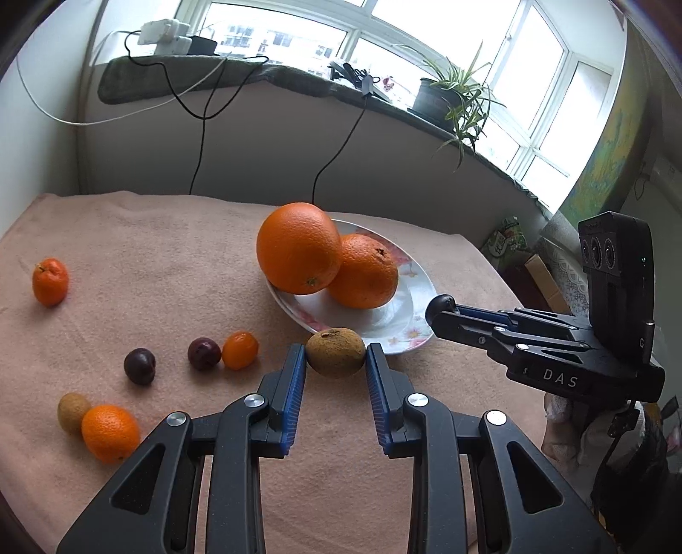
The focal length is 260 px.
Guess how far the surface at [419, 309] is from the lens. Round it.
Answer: 26 cm
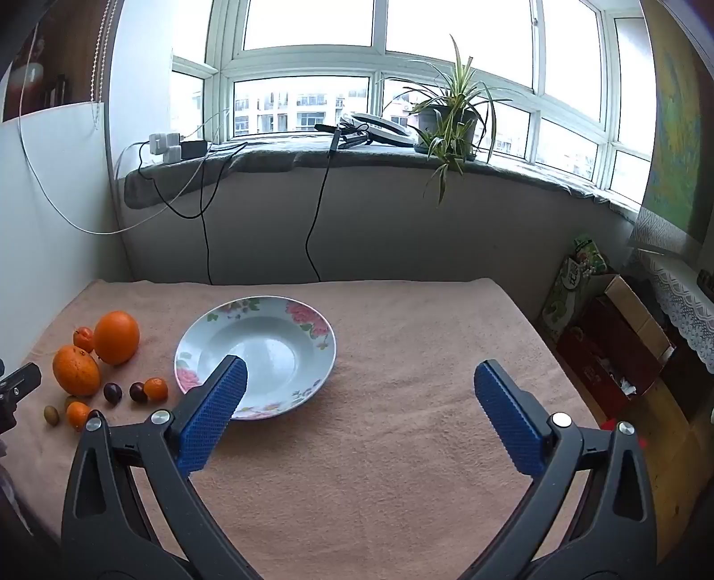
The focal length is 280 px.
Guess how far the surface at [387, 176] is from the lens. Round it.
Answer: 50 cm
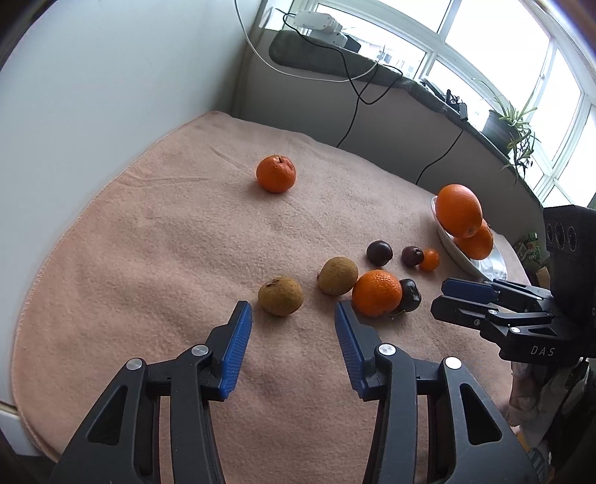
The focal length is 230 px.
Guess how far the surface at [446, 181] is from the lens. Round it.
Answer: 52 cm
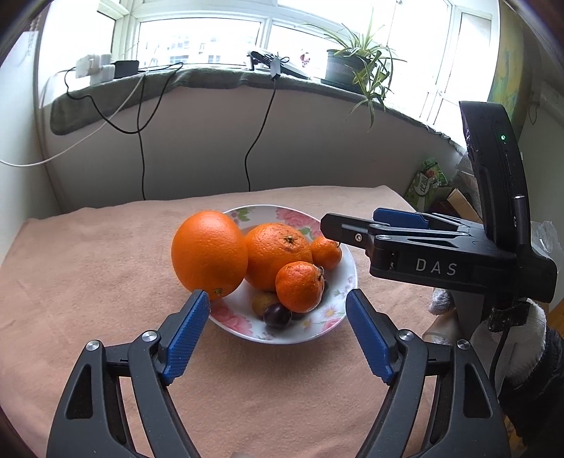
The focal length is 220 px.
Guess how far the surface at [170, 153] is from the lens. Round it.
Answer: 38 cm
